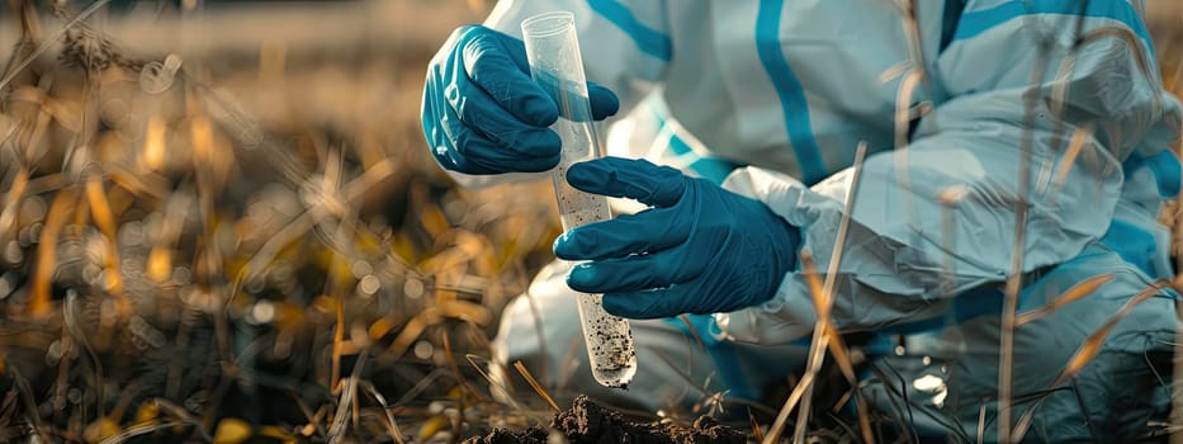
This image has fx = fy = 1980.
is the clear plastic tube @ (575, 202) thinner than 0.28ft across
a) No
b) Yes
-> b
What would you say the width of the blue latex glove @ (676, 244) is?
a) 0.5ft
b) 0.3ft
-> b
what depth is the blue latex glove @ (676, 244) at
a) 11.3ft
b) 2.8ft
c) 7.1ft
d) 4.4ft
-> d
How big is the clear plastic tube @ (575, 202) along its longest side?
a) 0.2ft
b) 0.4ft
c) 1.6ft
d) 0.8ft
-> d
